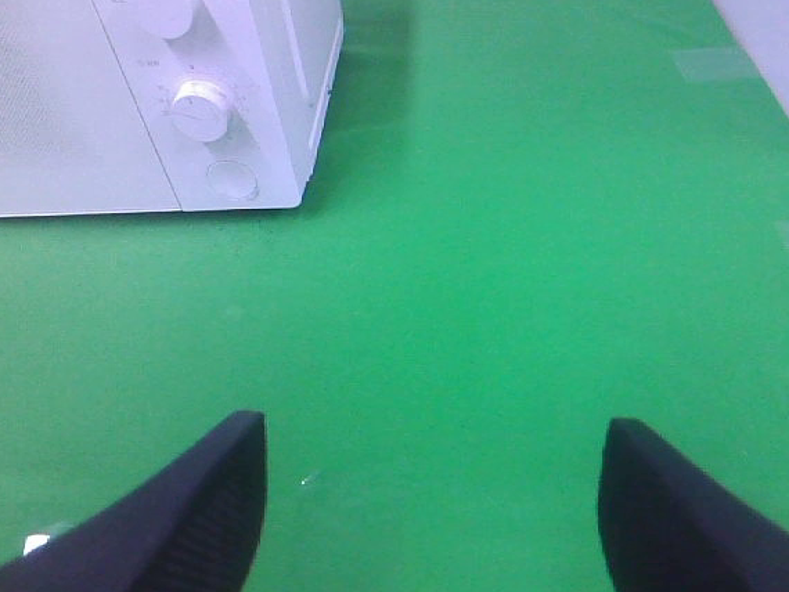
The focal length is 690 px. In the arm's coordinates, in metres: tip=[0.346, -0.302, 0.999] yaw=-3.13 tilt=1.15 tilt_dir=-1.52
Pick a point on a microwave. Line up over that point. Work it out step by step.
Microwave: at (152, 93)
Going straight down, the gripper lands: below the picture
Error right in the picture ~ -0.186 m
Error up in the picture ~ 0.344 m
Picture right, in the arm's axes = (cos(yaw), sin(yaw)) = (cos(-3.13), sin(-3.13)) = (-1.000, -0.012)
Picture up, in the arm's axes = (-sin(yaw), cos(yaw)) = (0.012, -1.000)
Move = error right * picture right + error up * picture up = -0.186 * (-1.000, -0.012) + 0.344 * (0.012, -1.000) = (0.190, -0.342) m
Target = tip + move = (0.346, -0.302) + (0.190, -0.342) = (0.536, -0.644) m
Length of the move = sqrt(0.190**2 + (-0.342)**2) = 0.391 m
Lined up before moving (within 0.02 m)? 0.391 >= 0.02, so no
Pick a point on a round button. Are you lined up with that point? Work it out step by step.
Round button: at (233, 180)
Going straight down, the gripper lands: below the picture
Error right in the picture ~ -0.153 m
Error up in the picture ~ 0.344 m
Picture right, in the arm's axes = (cos(yaw), sin(yaw)) = (cos(-3.13), sin(-3.13)) = (-1.000, -0.012)
Picture up, in the arm's axes = (-sin(yaw), cos(yaw)) = (0.012, -1.000)
Move = error right * picture right + error up * picture up = -0.153 * (-1.000, -0.012) + 0.344 * (0.012, -1.000) = (0.157, -0.342) m
Target = tip + move = (0.346, -0.302) + (0.157, -0.342) = (0.503, -0.644) m
Length of the move = sqrt(0.157**2 + (-0.342)**2) = 0.376 m
Lined up (within 0.02 m)? 0.376 >= 0.02, so no
